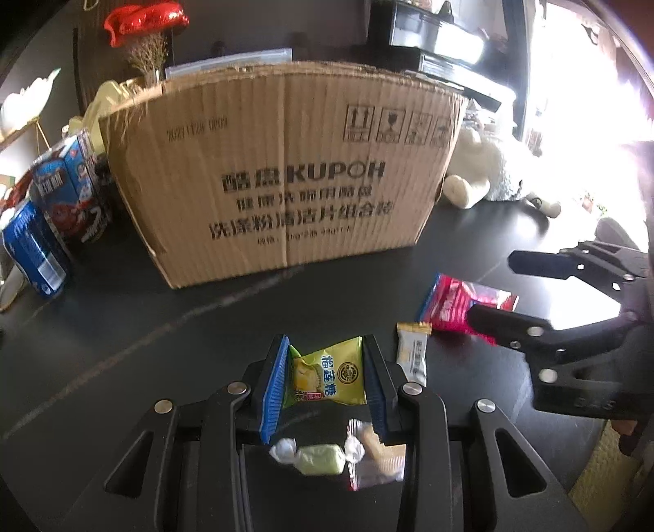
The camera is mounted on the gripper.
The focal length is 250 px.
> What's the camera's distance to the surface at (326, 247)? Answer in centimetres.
20.1
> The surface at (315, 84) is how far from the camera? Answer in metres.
0.098
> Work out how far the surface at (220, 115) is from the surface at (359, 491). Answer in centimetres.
21.6
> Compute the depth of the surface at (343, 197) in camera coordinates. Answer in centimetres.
16.4
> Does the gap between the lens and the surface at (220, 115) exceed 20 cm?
no
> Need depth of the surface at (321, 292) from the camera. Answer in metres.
0.197
